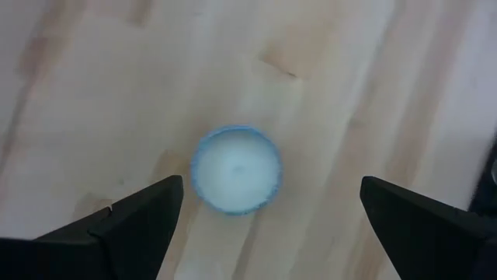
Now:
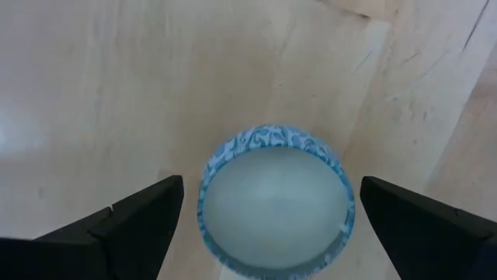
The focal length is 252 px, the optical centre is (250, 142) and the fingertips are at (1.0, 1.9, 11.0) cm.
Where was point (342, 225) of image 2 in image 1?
[274, 180]
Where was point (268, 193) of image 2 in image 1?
[235, 158]
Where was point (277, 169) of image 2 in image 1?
[241, 144]
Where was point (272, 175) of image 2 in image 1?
[237, 148]
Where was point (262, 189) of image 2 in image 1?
[232, 157]
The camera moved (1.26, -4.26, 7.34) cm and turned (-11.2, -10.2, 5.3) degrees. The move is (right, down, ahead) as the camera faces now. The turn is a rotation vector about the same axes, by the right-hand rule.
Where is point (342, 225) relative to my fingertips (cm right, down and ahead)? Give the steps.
Same point in image 1: (274, 180)
Lens distortion: small
Without the rotation = (274, 180) rotated by (11.2, 10.2, -5.3) degrees = (321, 126)
Parallax in y = 126 - 225 = -99 px
Pixels from centre = 126 - 142 = -16 px
Depth = (focal length · move down - pixels from centre · move ahead) / parallax = (252 · (-4.26) - (-16) · 7.34) / (-99) = (-1073.52 - (-117.44)) / (-99) = -956.08 / (-99) = 9.7 cm
Right of the camera = (x - centre x) · depth / focal length = (342 - 250) · 9.7 / 252 = 3.5 cm
Down from the camera = (y - centre y) · depth / focal length = (225 - 142) · 9.7 / 252 = 3.2 cm
Offset = (right, down, depth) - fingertips = (3.5, 3.2, 9.7) - (1.0, 1.9, 11.0) = (2.5, 1.3, -1.3) cm
Between the fingers? maybe
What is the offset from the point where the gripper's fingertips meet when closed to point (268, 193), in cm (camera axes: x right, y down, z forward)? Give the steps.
Same point in image 1: (235, 158)
Lens distortion: small
Without the rotation = (235, 158) rotated by (11.2, 10.2, -5.3) degrees = (279, 108)
Parallax in y = 108 - 193 = -85 px
Pixels from centre = 108 - 142 = -34 px
Depth = (focal length · move down - pixels from centre · move ahead) / parallax = (252 · (-4.26) - (-34) · 7.34) / (-85) = (-1073.52 - (-249.56)) / (-85) = -823.96 / (-85) = 9.7 cm
Right of the camera = (x - centre x) · depth / focal length = (268 - 250) · 9.7 / 252 = 0.7 cm
Down from the camera = (y - centre y) · depth / focal length = (193 - 142) · 9.7 / 252 = 2.0 cm
Offset = (right, down, depth) - fingertips = (0.7, 2.0, 9.7) - (1.0, 1.9, 11.0) = (-0.3, 0.1, -1.3) cm
Between the fingers? yes
